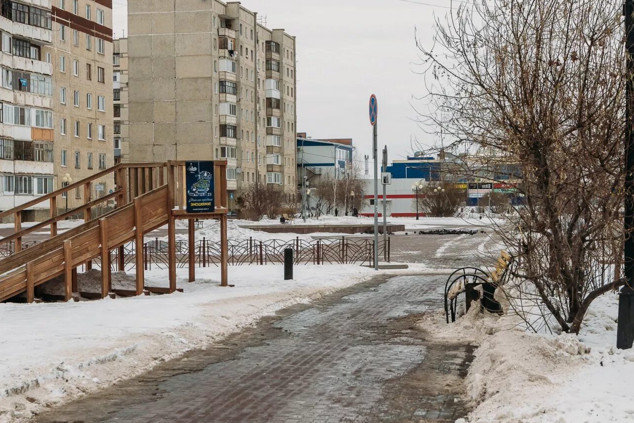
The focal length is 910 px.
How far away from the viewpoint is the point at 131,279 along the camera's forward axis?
59.7 ft

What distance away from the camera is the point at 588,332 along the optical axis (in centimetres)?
1026

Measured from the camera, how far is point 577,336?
9871 mm

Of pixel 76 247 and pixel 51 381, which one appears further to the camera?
pixel 76 247

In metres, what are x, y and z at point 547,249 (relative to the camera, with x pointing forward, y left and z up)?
(10.36, -2.66, -0.44)

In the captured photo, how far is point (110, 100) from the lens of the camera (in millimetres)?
77132

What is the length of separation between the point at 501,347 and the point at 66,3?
67.8 metres

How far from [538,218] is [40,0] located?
61.1 meters

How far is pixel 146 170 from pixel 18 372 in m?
9.07

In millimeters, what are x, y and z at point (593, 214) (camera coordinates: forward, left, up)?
(10037, -3080, -36)

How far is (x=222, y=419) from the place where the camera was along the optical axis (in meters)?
7.68

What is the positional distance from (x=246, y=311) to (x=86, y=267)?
4.84 meters

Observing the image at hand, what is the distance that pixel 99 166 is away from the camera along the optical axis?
75.8m

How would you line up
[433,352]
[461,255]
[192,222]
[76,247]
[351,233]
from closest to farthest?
1. [433,352]
2. [76,247]
3. [192,222]
4. [461,255]
5. [351,233]

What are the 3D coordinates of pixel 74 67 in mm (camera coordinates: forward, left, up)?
(72618, 19295, 11448)

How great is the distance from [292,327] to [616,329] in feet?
16.3

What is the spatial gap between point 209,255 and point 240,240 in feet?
29.2

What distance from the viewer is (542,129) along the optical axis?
984 cm

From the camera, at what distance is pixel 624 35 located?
9970mm

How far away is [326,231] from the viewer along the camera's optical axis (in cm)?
4871

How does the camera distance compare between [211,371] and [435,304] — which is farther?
[435,304]

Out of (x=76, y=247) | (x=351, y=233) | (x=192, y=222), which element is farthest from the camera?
(x=351, y=233)

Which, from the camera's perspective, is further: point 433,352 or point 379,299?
point 379,299
